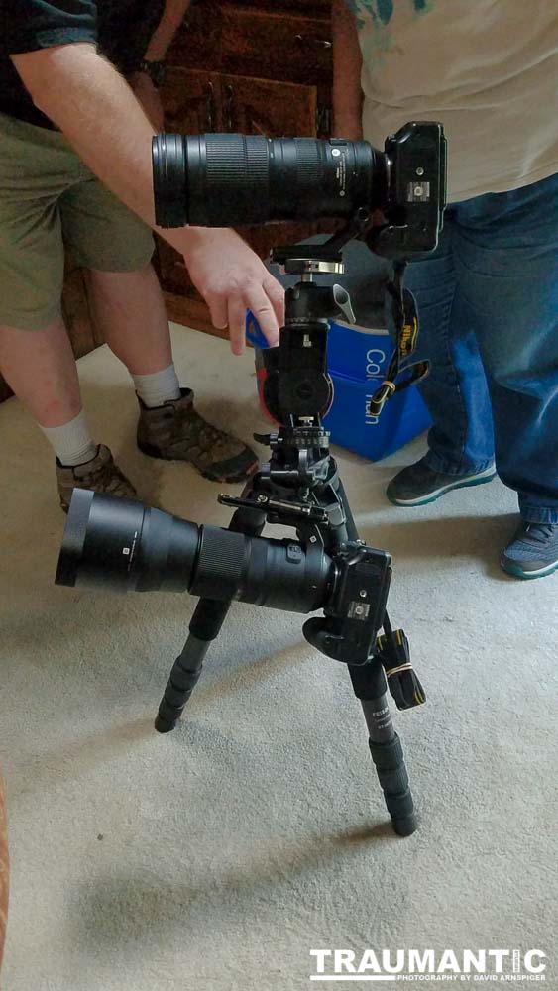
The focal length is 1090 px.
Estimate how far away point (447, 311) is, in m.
1.760
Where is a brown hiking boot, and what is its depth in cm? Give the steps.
Location: (192, 440)
Edges: (140, 412), (253, 472)
Apparent size = √((253 − 140)² + (472 − 412)²) = 128 px
True size ≈ 23.9 cm
Depth = focal length × true size / apparent size = 1090 × 23.9 / 128 = 203.5 cm
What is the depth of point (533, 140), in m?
1.440
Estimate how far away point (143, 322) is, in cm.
189.0
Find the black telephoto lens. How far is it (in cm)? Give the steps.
Location: (186, 558)
Edges: (63, 536), (331, 584)
Apparent size = √((331 − 63)² + (584 − 536)²) = 272 px
True size ≈ 30.2 cm
Depth = focal length × true size / apparent size = 1090 × 30.2 / 272 = 121.0 cm
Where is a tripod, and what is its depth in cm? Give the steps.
Location: (318, 528)
Edges: (279, 251), (402, 835)
Apparent size = √((402 − 279)² + (835 − 251)²) = 597 px
True size ≈ 69.0 cm
Depth = focal length × true size / apparent size = 1090 × 69.0 / 597 = 126.0 cm
